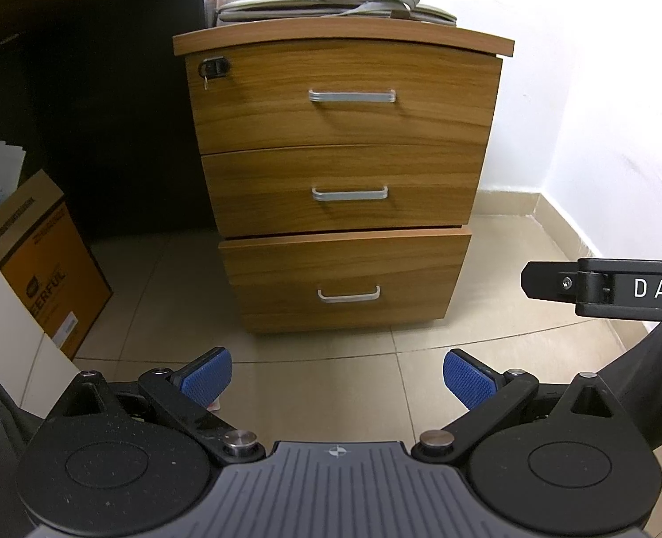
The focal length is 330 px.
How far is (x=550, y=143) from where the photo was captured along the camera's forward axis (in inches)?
34.01

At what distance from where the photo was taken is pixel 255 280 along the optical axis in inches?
21.05

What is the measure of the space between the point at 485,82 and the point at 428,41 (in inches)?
4.01

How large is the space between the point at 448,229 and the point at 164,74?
28.92 inches

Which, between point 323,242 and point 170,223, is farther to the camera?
point 170,223

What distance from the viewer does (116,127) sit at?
0.698 meters

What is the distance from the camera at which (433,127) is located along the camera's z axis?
15.90 inches

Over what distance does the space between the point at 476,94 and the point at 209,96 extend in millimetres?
340

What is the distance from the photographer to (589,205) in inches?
29.98

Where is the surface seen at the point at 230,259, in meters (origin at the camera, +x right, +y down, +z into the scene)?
(-0.157, -0.015, 0.500)

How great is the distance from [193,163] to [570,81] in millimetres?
1159

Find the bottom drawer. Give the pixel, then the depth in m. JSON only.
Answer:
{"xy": [346, 277], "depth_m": 0.543}

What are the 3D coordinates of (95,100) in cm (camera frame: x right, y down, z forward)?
(-63.5, -44.9, 63.2)

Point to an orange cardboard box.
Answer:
(42, 264)

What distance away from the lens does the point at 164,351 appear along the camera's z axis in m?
0.649

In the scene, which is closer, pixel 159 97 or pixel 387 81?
pixel 387 81

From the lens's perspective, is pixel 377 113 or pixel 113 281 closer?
pixel 377 113

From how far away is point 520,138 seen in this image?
860mm

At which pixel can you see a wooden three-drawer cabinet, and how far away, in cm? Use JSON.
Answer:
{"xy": [343, 166], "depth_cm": 43.5}

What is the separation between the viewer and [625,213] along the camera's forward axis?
0.616 metres
